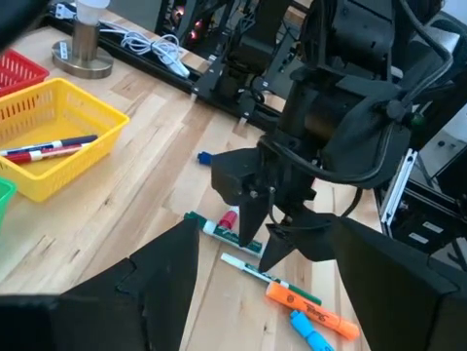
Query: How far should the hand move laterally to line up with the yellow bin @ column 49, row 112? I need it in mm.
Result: 266 mm left
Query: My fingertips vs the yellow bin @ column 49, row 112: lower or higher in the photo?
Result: lower
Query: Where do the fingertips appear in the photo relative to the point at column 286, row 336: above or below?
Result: above
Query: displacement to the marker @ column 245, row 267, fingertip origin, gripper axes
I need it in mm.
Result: 5 mm left / 175 mm down / 225 mm forward
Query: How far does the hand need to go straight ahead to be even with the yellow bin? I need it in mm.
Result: 323 mm
